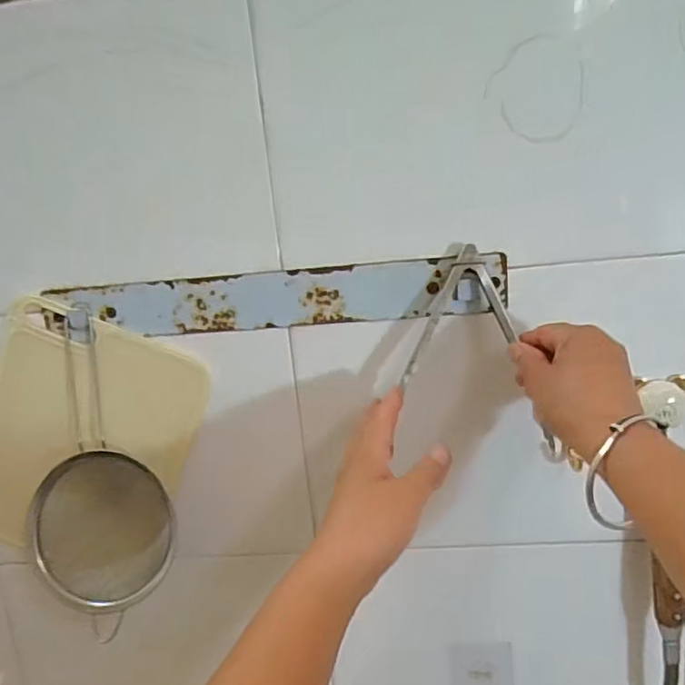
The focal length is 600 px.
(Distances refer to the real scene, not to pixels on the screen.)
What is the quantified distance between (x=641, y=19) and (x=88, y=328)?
499 millimetres

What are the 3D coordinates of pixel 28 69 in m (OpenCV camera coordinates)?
(-0.286, -0.249, 0.546)

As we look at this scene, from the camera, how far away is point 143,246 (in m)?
0.629

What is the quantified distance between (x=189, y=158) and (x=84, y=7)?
15.4cm

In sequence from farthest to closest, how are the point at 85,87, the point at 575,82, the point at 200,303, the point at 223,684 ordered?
the point at 85,87
the point at 200,303
the point at 575,82
the point at 223,684

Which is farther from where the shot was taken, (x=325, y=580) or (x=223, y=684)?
(x=325, y=580)

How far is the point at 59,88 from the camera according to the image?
56.1cm

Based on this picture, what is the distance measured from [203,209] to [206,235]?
28mm

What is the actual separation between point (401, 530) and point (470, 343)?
20.4 centimetres

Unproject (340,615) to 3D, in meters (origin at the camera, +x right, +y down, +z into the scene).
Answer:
(-0.001, 0.146, 0.320)

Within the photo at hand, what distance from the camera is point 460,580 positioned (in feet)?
1.888

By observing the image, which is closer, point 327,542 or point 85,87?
point 327,542

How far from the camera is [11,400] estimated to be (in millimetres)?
578

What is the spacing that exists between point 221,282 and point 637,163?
34.9 cm

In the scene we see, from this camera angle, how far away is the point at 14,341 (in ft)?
1.825

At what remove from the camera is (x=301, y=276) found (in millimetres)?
498

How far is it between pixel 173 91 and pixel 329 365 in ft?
1.029

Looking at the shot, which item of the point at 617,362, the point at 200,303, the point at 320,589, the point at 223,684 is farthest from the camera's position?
the point at 200,303

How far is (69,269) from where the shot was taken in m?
0.618

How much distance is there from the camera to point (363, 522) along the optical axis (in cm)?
34.5

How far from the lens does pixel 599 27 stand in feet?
1.434

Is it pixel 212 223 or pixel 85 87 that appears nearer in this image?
pixel 85 87

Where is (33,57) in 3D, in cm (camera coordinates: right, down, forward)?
(-28.1, -25.8, 54.4)
